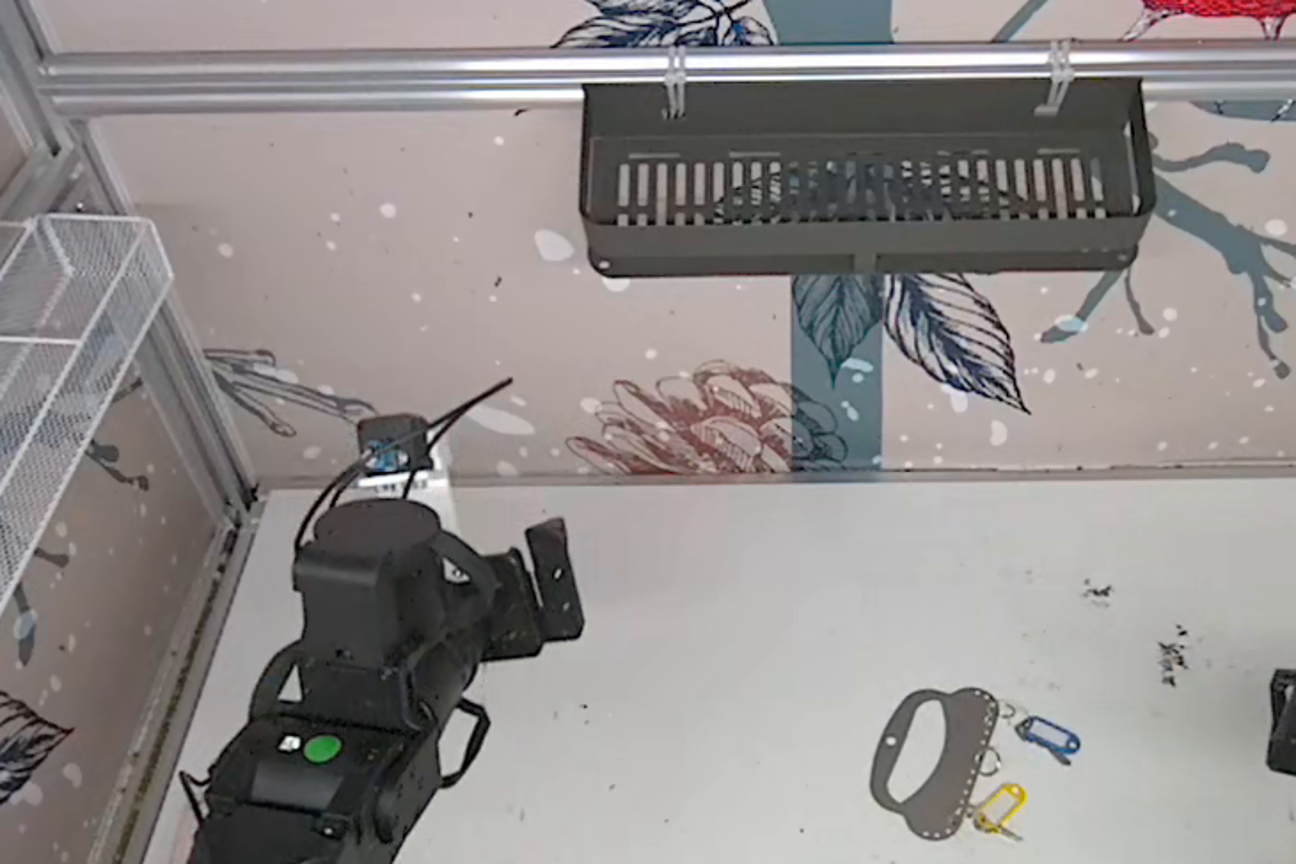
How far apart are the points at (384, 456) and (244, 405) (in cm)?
65.9
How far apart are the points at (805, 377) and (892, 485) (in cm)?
14.4
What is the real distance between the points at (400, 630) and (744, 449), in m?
0.710
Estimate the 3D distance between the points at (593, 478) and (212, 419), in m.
0.364
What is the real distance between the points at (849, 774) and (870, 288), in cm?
43.3
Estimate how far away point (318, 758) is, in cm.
56.6
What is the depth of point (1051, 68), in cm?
94.2
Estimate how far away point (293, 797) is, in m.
0.549
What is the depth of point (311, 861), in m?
0.526
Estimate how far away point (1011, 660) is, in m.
1.117
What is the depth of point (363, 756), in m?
0.565
